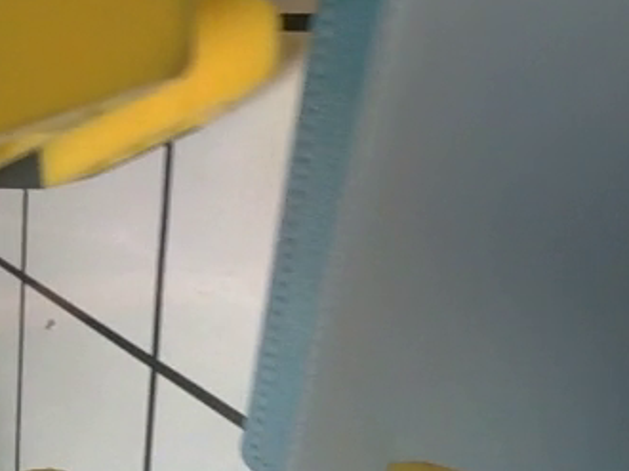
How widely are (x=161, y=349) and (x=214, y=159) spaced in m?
0.063

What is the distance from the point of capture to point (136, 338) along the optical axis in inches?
9.09

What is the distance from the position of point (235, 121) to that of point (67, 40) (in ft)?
0.327

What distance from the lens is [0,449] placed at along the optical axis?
324 mm

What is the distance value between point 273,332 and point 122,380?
0.114 m

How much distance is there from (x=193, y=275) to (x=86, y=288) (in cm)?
6.6

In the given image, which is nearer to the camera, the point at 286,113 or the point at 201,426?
the point at 286,113

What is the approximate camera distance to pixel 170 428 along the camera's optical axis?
8.68 inches

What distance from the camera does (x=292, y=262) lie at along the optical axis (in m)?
0.137

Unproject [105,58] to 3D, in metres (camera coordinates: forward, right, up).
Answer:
(0.093, -0.027, 0.023)

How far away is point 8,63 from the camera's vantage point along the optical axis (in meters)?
0.087

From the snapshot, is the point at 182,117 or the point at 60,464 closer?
the point at 182,117

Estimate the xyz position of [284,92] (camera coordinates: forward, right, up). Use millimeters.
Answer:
(176, -7, 33)

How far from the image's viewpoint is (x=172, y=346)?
0.217 m

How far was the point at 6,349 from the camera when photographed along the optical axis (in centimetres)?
31.1

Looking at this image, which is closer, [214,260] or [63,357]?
[214,260]

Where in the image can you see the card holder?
[555, 203]

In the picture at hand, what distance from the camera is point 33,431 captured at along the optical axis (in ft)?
0.969
